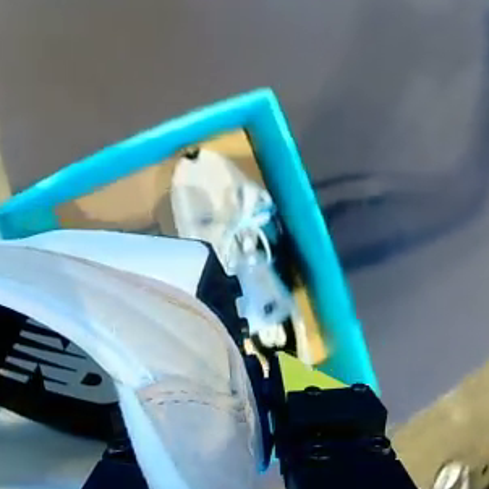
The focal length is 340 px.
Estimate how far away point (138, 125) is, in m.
0.418
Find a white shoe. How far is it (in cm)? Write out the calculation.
Position in the image: (222, 208)
Endpoints: (182, 157), (295, 311)
Size in pixels = √((295 - 182)² + (311 - 157)²) = 191 px
True size ≈ 21.0 cm
Depth = focal length × true size / size in pixels = 340 × 21.0 / 191 = 37.4 cm
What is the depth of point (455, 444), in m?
1.563
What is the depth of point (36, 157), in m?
0.395
